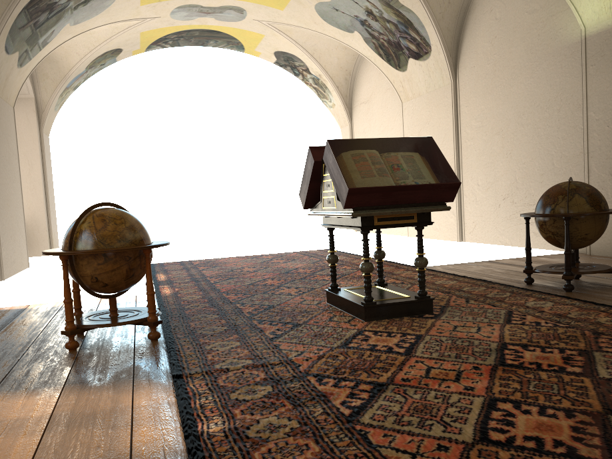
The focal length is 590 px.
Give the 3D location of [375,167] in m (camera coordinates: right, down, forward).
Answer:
(0.72, -0.64, 6.11)

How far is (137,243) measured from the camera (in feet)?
19.7

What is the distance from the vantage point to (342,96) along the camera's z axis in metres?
22.7

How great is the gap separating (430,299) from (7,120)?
12.5 meters

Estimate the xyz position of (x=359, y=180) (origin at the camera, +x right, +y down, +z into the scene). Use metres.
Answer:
(0.53, -0.49, 5.92)

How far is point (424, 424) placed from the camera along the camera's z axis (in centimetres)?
334

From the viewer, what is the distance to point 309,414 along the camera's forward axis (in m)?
3.61

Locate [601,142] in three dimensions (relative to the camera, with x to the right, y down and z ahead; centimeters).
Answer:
(535, -158, 1071)

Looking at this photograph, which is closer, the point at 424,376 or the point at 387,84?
the point at 424,376

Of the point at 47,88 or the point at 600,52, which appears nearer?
the point at 600,52

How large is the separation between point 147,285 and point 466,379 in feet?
11.0

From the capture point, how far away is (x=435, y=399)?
3728 mm

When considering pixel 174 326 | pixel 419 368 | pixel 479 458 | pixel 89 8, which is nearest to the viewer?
pixel 479 458

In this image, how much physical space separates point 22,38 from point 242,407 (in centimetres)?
1299

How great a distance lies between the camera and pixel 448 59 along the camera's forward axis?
50.3ft

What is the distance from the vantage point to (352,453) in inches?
118

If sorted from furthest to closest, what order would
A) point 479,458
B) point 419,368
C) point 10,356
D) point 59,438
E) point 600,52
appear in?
1. point 600,52
2. point 10,356
3. point 419,368
4. point 59,438
5. point 479,458

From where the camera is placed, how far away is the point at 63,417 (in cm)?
390

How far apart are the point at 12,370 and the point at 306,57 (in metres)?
18.2

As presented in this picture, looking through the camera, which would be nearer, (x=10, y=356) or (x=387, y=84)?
(x=10, y=356)

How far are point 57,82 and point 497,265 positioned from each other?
52.0 feet

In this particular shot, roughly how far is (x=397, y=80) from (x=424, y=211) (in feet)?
42.2

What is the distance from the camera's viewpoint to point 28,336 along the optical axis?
6645 mm
